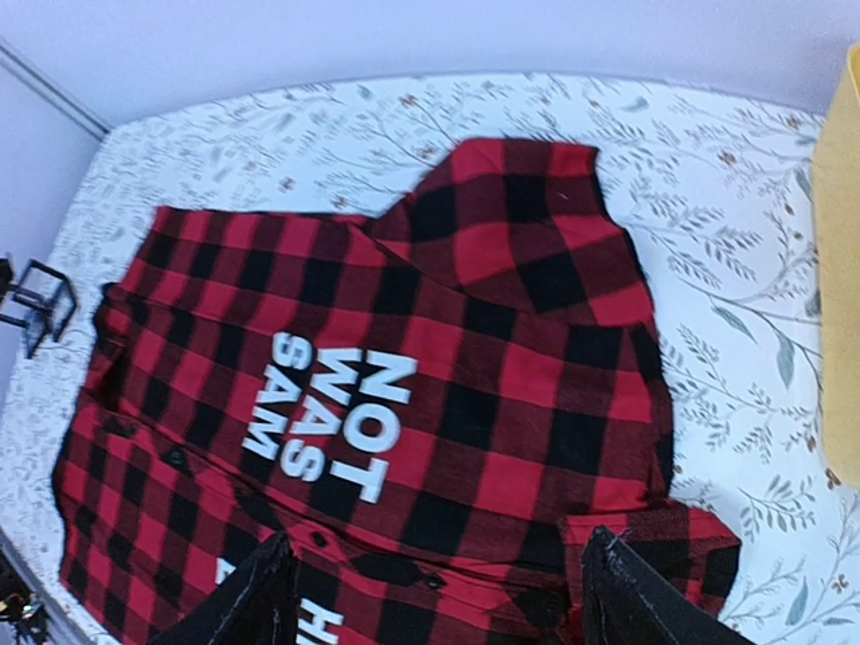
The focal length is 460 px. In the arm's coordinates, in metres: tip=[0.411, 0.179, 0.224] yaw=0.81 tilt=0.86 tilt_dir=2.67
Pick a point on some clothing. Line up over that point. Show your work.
Clothing: pixel (422, 389)
Going straight down, the gripper lands at: (536, 508)
Error right in the image ≈ -0.070 m
Error up in the image ≈ 0.084 m
Image right, in the arm's axes = (cos(yaw), sin(yaw)) = (cos(0.81), sin(0.81)) = (0.689, 0.724)
Image up, in the arm's axes = (-sin(yaw), cos(yaw)) = (-0.724, 0.689)
Move = error right × image right + error up × image up = -0.070 × (0.689, 0.724) + 0.084 × (-0.724, 0.689) = (-0.109, 0.007) m
Goal = tip + move = (0.411, 0.179) + (-0.109, 0.007) = (0.302, 0.186) m
Length of the move = √((-0.109)² + 0.007²) = 0.109 m
Lined up before the move (within 0.02 m)? 0.109 ≥ 0.02, so no
